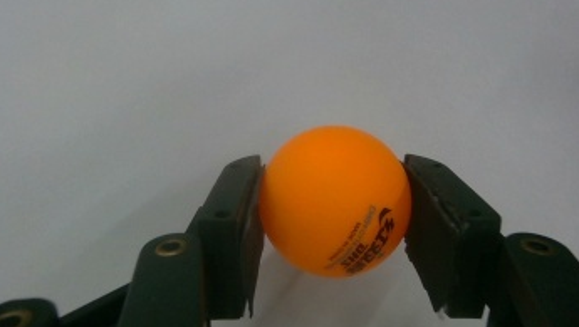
Prompt: Checking: how far is the orange ball at <334, 202> from my camera right now?
Response: About 6.9 cm

Prompt: Pixel <507, 245> — depth?
Response: About 6.4 cm

Prompt: quick q: pixel <312, 222> under 10 cm from the cam?
Response: Yes

Prompt: the depth at pixel <66, 93>?
Response: About 16.1 cm

Prompt: Kindly provide the distance between the orange ball at <334, 202> and pixel <170, 22>.
Response: About 16.6 cm

Prompt: Pixel <170, 22> — depth?
Response: About 19.4 cm

